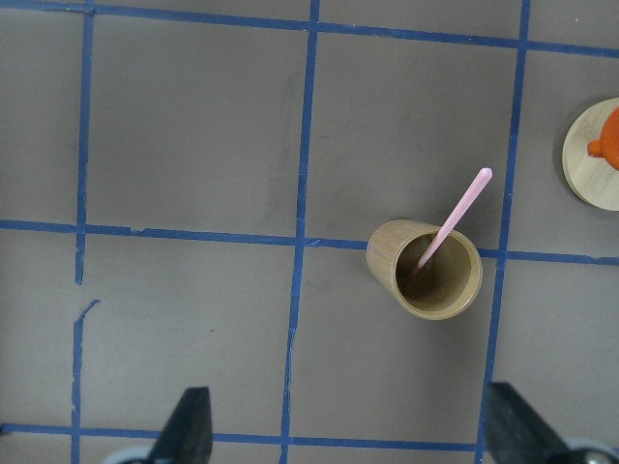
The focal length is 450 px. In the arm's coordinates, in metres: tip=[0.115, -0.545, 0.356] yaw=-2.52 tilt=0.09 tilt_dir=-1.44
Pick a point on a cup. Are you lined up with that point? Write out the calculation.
Cup: at (435, 295)
Going straight down, the gripper lands at: (309, 273)
Error right in the picture: about 0.124 m
Error up in the picture: about -0.016 m
Picture right, in the arm's axes = (cos(yaw), sin(yaw)) = (cos(-2.52), sin(-2.52)) = (-0.813, -0.582)
Picture up, in the arm's axes = (-sin(yaw), cos(yaw)) = (0.582, -0.813)
Move = error right * picture right + error up * picture up = 0.124 * (-0.813, -0.582) + (-0.016) * (0.582, -0.813) = (-0.110, -0.059) m
Goal = tip + move = (0.115, -0.545) + (-0.110, -0.059) = (0.005, -0.604) m
Length of the move = sqrt((-0.110)^2 + (-0.059)^2) = 0.125 m
Lined up (within 0.02 m)? 0.125 >= 0.02, so no
